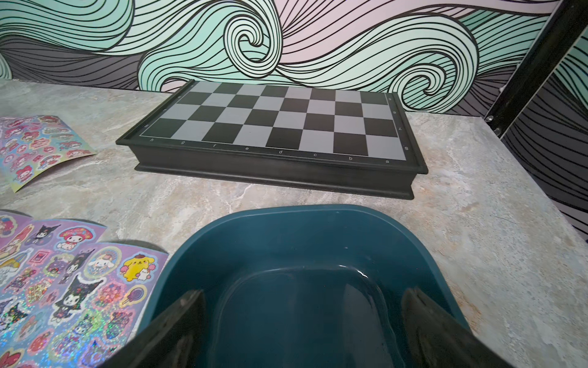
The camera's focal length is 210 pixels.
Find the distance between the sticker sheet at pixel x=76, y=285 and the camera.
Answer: The z-distance from the camera to the sticker sheet at pixel x=76, y=285 is 17.3 centimetres.
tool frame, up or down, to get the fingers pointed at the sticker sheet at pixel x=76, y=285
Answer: To aim directly at the sticker sheet at pixel x=76, y=285, the end effector must shift, in its own frame, down.
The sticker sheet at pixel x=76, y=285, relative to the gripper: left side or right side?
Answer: Aligning the TCP with the sticker sheet at pixel x=76, y=285 requires a shift to the left.
